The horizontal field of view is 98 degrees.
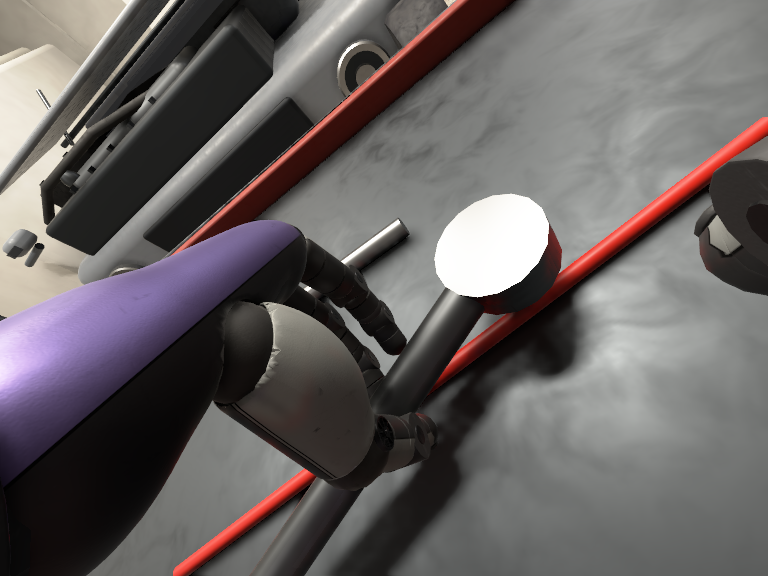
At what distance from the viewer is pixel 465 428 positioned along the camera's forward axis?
286mm

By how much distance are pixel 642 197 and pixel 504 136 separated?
7.87 inches

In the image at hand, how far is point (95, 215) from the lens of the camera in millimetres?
2199

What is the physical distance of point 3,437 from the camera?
6.3 cm

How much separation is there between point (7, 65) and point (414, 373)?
221.54 inches

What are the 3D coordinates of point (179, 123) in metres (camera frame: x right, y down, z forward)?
(-1.184, -0.953, 1.926)

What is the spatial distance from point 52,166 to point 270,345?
466.6 cm

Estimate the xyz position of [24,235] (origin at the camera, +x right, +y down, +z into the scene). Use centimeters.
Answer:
(-265.5, -38.8, 245.7)

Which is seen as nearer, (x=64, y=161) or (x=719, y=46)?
(x=719, y=46)

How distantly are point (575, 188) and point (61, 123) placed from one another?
10.621 feet

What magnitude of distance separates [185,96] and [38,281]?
2.479 m

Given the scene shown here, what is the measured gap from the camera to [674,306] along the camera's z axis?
24.4 cm

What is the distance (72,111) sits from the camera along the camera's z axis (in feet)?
7.525

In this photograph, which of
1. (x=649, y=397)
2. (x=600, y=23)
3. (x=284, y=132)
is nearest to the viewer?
(x=649, y=397)

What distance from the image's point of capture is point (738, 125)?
0.920 ft

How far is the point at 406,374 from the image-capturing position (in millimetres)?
252

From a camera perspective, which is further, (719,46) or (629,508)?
(719,46)

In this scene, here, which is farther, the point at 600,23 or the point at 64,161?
the point at 64,161

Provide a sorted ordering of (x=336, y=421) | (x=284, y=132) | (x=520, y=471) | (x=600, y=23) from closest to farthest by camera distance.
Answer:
(x=336, y=421) → (x=520, y=471) → (x=600, y=23) → (x=284, y=132)

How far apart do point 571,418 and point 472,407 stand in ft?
0.251

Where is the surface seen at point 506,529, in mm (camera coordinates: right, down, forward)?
(87, 172, 236)

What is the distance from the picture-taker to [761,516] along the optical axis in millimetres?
177

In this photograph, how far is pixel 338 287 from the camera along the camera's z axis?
0.840ft
